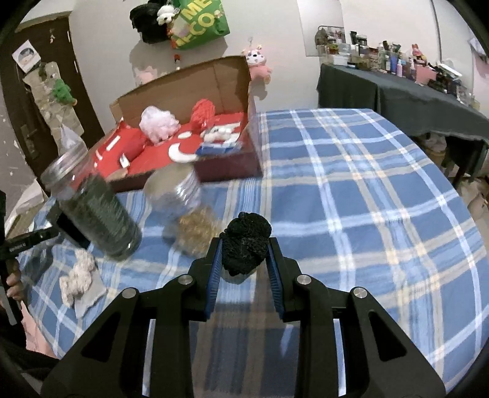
the black woolly ball located at (246,244) width (centimeters): 2.9
far object the cardboard box located at (232,79) vs the black woolly ball located at (246,244): cardboard box
